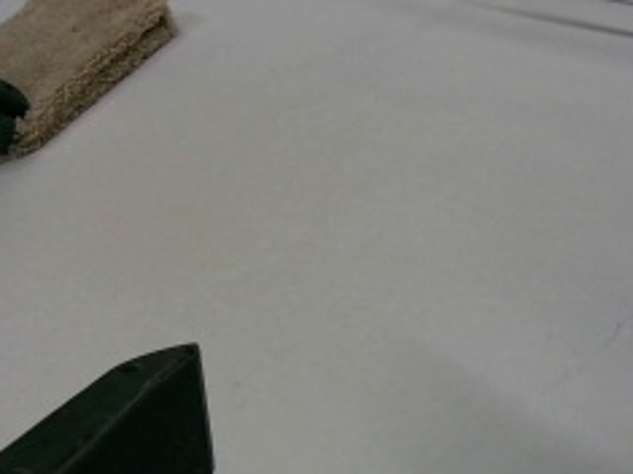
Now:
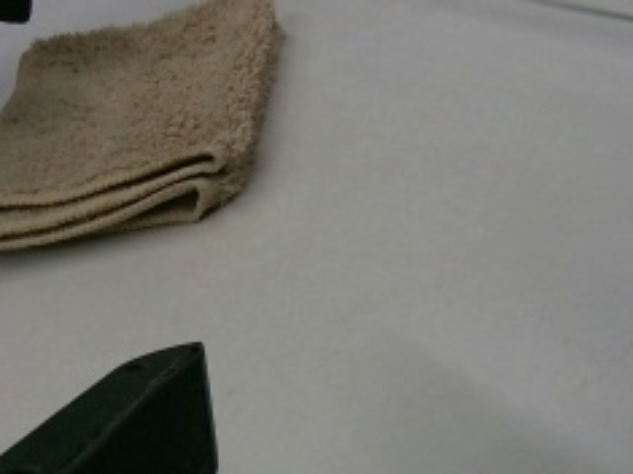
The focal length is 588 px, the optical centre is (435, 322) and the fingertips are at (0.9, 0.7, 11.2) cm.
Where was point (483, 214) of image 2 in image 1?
[477, 217]
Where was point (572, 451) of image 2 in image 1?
[556, 438]
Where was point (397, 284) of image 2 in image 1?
[395, 283]
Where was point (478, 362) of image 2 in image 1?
[470, 356]
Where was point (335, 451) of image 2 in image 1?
[336, 440]
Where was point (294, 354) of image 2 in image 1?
[296, 348]
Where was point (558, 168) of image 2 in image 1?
[548, 174]
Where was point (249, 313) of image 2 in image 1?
[251, 310]
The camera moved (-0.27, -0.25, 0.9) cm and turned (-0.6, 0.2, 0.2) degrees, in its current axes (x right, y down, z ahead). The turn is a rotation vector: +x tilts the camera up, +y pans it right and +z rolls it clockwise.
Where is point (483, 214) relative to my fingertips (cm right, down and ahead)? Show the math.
Match in image 1: (477, 217)
Lens distortion: small
Corrected for the turn = (477, 217) rotated by (0.6, -0.2, -0.2) degrees = (475, 211)
Disparity in x = 475 - 483 = -8 px, too small to triangulate
Depth ~ 17.5 cm
Right of the camera = (x - centre x) * depth / focal length = (483 - 435) * 17.5 / 588 = 1.4 cm
Down from the camera = (y - centre y) * depth / focal length = (214 - 322) * 17.5 / 588 = -3.2 cm
From the fingertips = (right, down, depth) - fingertips = (1.4, -3.2, 17.5) - (0.9, 0.7, 11.2) = (0.5, -3.9, 6.3) cm
Between the fingers? no
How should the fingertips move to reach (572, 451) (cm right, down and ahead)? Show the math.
Match in image 1: (556, 438)
Lens distortion: small
Corrected for the turn = (556, 438) rotated by (0.6, -0.2, -0.2) degrees = (554, 431)
Disparity in y = 431 - 451 = -20 px
Pixels from centre = 431 - 322 = 109 px
Depth = (focal length * move down - pixels from centre * move ahead) / disparity = (588 * (-0.25) - 109 * 0.9) / (-20) = (-147 - 98.1) / (-20) = -245.1 / (-20) = 12.3 cm
Right of the camera = (x - centre x) * depth / focal length = (572 - 435) * 12.3 / 588 = 2.9 cm
Down from the camera = (y - centre y) * depth / focal length = (451 - 322) * 12.3 / 588 = 2.7 cm
From the fingertips = (right, down, depth) - fingertips = (2.9, 2.7, 12.3) - (0.9, 0.7, 11.2) = (2.0, 2.0, 1.1) cm
Between the fingers? no
